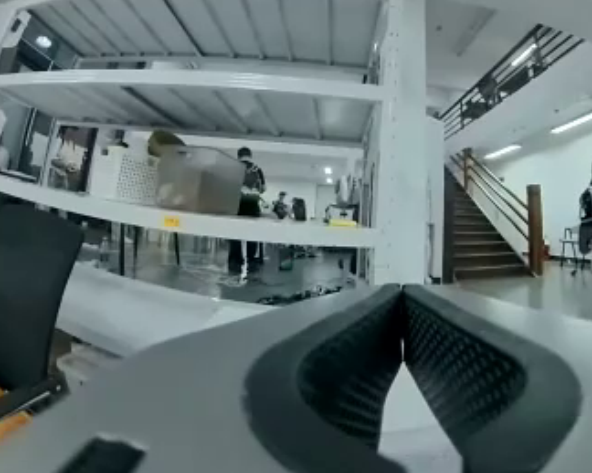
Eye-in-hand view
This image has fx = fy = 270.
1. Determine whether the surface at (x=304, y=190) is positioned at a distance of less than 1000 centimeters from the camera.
Yes.
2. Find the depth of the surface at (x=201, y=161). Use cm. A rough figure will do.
It's about 104 centimeters away.
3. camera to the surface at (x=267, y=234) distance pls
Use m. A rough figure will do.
I'd estimate 0.76 meters.
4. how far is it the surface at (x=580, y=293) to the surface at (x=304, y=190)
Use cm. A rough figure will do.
That's roughly 497 centimeters.
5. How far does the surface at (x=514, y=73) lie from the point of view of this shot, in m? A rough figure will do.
Approximately 2.94 meters.
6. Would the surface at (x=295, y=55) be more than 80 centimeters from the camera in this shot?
Yes.
